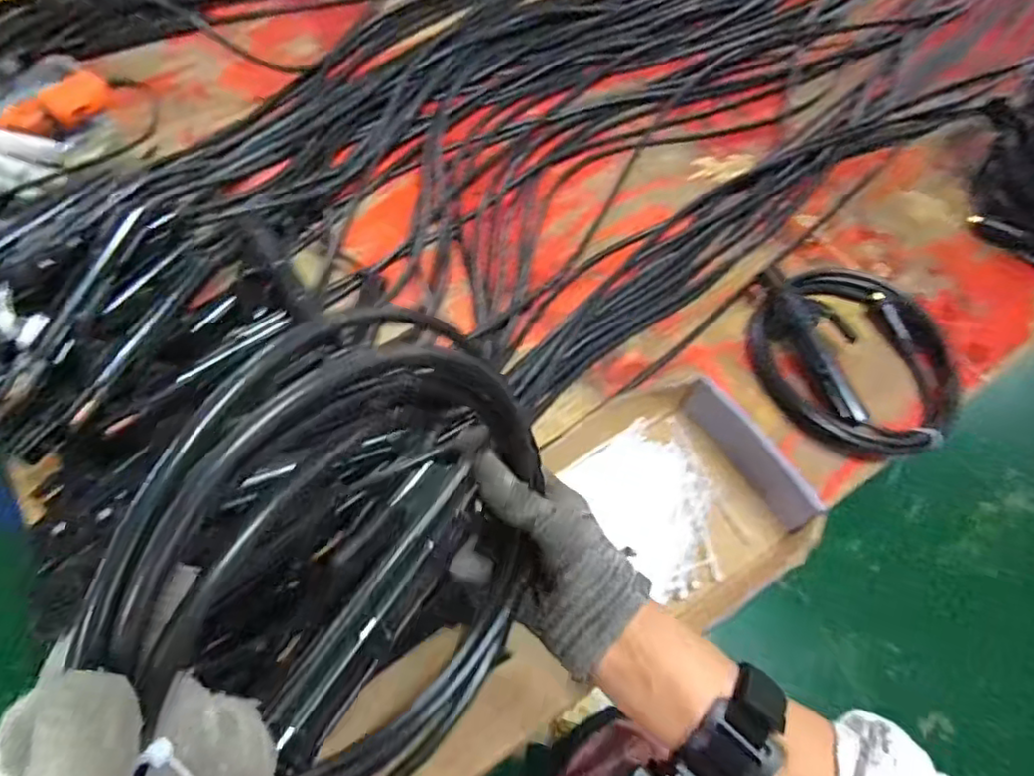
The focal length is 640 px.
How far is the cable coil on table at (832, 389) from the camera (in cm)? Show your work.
Edge pixels: (749, 363), (954, 365)
True size ≈ 22.2 cm
Apparent size = √((954 - 749)² + (365 - 363)²) = 205 px
Distance from the camera = focal length · true size / apparent size = 640 · 22.2 / 205 = 69.3 cm
